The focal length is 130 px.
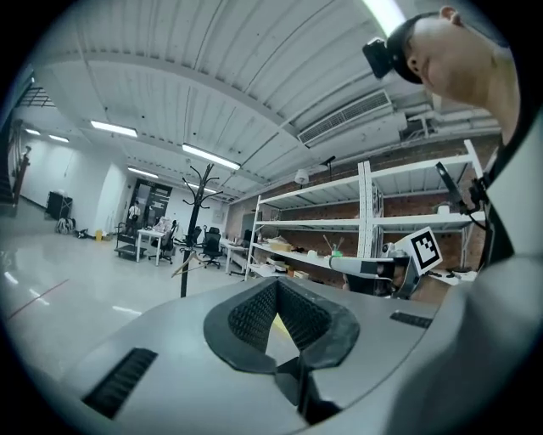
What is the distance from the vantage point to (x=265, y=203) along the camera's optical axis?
8.562ft

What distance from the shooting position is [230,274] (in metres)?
3.215

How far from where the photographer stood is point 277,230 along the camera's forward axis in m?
2.926

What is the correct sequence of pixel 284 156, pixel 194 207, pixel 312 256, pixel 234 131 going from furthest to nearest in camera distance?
1. pixel 284 156
2. pixel 234 131
3. pixel 312 256
4. pixel 194 207

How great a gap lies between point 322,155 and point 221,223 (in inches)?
223.76

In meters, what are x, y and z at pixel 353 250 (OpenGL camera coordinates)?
(1.081, -0.468, -1.549)

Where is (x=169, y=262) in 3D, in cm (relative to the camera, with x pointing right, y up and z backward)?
(-289.1, -130.4, -284.3)

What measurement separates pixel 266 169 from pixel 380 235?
2.911 m

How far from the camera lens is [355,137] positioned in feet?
4.438

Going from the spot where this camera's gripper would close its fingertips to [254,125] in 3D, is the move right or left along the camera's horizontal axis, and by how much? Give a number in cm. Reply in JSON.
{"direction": "left", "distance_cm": 33.6}

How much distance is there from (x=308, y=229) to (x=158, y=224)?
13.159ft

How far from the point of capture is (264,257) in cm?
318.1

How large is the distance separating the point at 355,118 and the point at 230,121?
185.2 centimetres

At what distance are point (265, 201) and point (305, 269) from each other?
1449 mm

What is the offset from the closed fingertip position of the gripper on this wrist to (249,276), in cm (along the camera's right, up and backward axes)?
(-49.6, -118.4, -232.9)

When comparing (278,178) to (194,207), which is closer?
(194,207)

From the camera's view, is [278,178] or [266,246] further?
[278,178]

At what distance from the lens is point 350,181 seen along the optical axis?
1.188m

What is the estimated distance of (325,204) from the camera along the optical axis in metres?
2.074

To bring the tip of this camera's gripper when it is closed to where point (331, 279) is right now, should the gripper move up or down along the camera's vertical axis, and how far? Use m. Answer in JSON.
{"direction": "down", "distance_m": 0.902}

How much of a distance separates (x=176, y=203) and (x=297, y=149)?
5841mm

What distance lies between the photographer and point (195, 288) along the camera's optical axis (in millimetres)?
2035

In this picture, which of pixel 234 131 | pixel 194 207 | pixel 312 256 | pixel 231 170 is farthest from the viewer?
pixel 231 170

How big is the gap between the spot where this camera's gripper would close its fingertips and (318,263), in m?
1.328

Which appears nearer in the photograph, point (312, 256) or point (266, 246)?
point (312, 256)

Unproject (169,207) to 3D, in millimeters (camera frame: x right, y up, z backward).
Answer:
(-4844, 377, -4962)

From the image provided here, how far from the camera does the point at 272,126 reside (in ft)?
5.225
